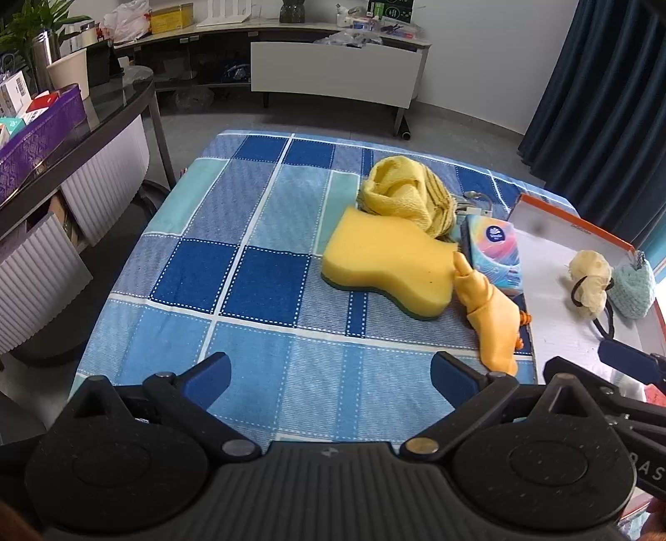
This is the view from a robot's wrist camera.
(1) i need the depth for pixel (364, 194)
(Unit: mm) Answer in a sentence.
Solution: From the lens, pixel (364, 194) is about 258 millimeters away.
(2) For this photo, is pixel (209, 241) or pixel (481, 160) closer to the camera? Answer in a sentence.
Solution: Comparing pixel (209, 241) and pixel (481, 160), the smaller distance from the camera belongs to pixel (209, 241).
(3) Report the depth value at pixel (355, 184). (Unit: mm) Answer in a sentence.
Solution: From the viewpoint of this photo, pixel (355, 184) is 334 millimeters away.
(4) What depth does the camera see pixel (178, 202) at, in mm? Answer in a sentence.
Solution: From the lens, pixel (178, 202) is about 289 millimeters away.
(5) Estimate how far from the lens pixel (476, 326) is. (Unit: mm) Answer in a sentence.
Solution: In camera coordinates, pixel (476, 326) has a depth of 214 millimeters.
(6) Camera-to-pixel (111, 492) range, in mm? Answer in a sentence.
Solution: Along the camera's viewing axis, pixel (111, 492) is 38 millimeters out.
(7) Find the real distance, not the image one, between pixel (476, 326) and pixel (364, 194). (Unit: mm) Tell me briefly.
Solution: Straight-line distance, pixel (476, 326) to pixel (364, 194): 142 millimeters.
